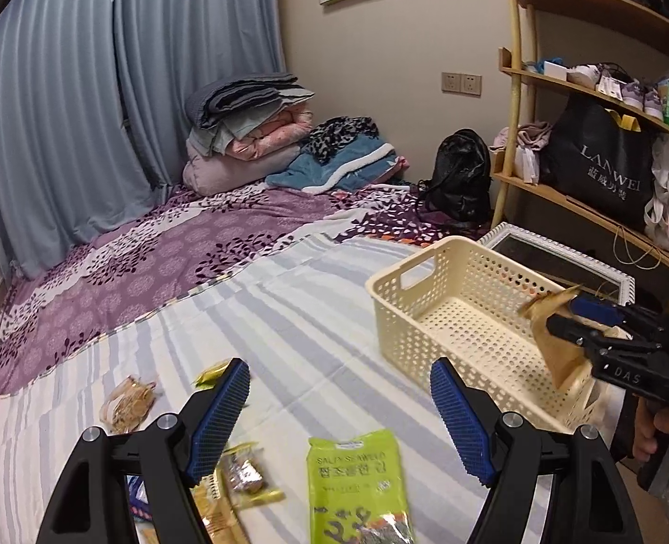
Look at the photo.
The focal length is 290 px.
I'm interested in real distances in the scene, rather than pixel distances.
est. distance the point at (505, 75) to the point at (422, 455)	1.127 metres
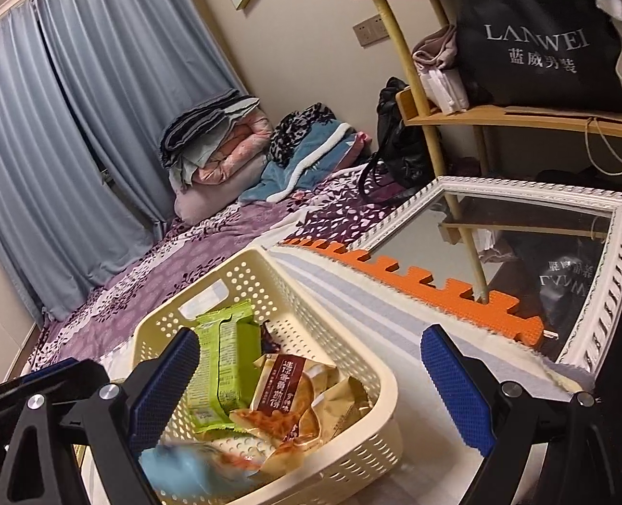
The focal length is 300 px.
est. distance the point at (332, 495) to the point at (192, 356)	0.139 metres
